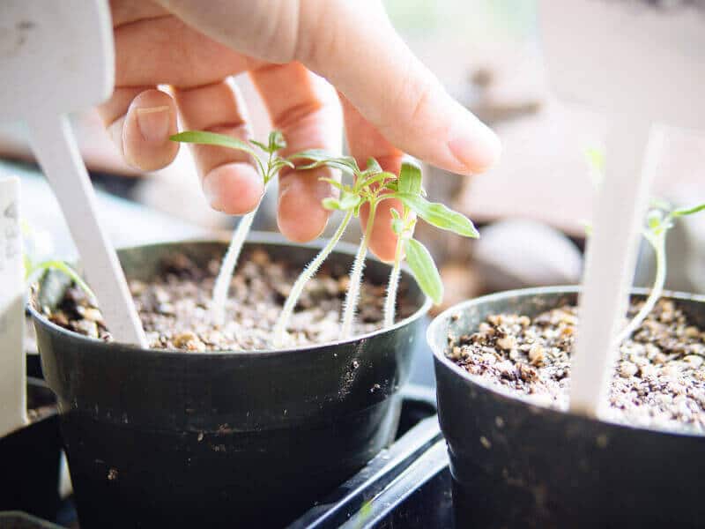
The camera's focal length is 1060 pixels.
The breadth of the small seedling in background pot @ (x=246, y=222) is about 27mm.
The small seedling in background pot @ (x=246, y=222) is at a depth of 266mm.
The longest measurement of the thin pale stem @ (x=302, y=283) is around 36mm.
